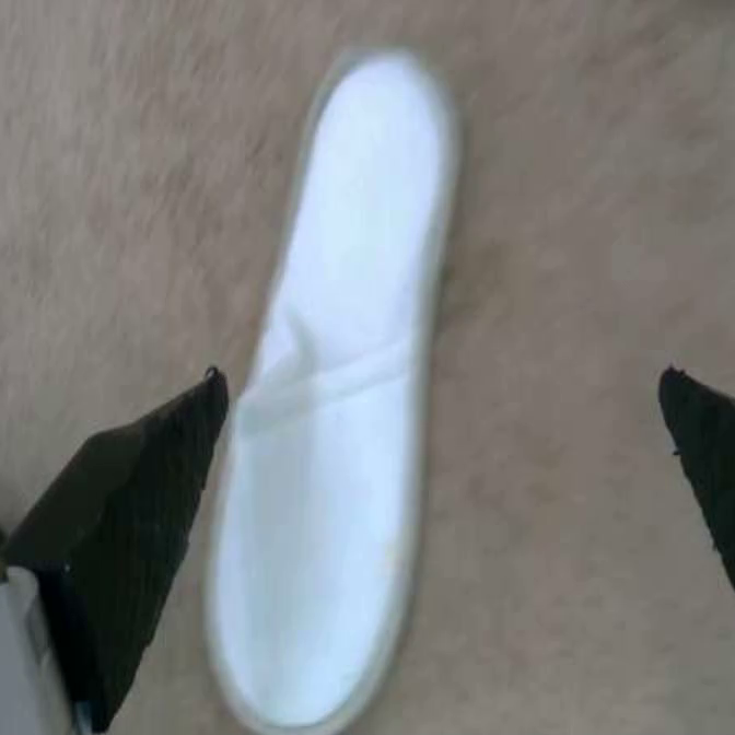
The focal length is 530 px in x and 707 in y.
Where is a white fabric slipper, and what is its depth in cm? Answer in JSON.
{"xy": [316, 521], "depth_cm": 25.1}
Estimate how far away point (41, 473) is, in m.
0.320
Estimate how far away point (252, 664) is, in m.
0.258
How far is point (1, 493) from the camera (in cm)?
32.6
